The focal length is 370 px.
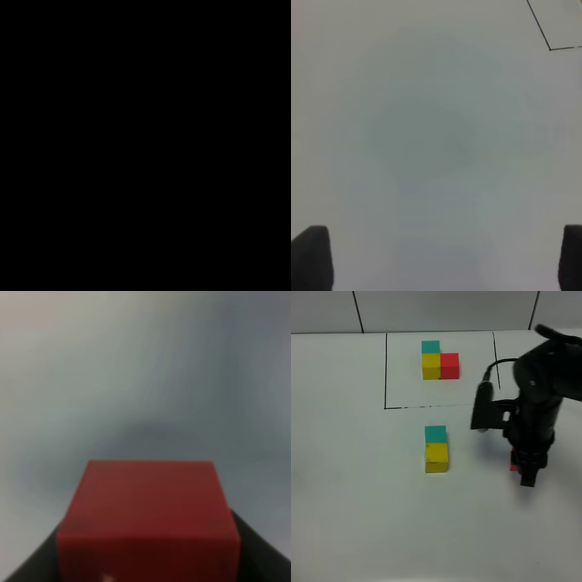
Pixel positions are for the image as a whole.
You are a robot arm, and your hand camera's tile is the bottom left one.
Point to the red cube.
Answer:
(147, 516)

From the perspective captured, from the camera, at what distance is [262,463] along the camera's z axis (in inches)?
7.07

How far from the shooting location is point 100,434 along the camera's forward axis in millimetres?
164

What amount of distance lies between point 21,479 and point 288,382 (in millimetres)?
127

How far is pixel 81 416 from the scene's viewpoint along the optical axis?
159 mm

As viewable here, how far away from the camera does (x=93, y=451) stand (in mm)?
167

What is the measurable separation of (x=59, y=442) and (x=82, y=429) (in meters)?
0.01

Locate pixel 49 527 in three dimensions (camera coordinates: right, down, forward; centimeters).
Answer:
(-4.7, 4.5, 18.2)

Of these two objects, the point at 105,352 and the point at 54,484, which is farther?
the point at 54,484

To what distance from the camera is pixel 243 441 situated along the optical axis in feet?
0.57

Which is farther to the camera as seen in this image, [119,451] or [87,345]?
[119,451]

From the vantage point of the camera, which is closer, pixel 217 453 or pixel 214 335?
pixel 214 335

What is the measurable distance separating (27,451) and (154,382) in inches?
2.53

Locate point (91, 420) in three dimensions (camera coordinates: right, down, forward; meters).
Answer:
(-0.023, -0.007, 0.160)

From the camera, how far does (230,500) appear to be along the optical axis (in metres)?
0.19

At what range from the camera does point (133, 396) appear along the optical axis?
158 mm

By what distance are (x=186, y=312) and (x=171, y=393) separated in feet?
0.11

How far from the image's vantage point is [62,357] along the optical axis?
0.15m
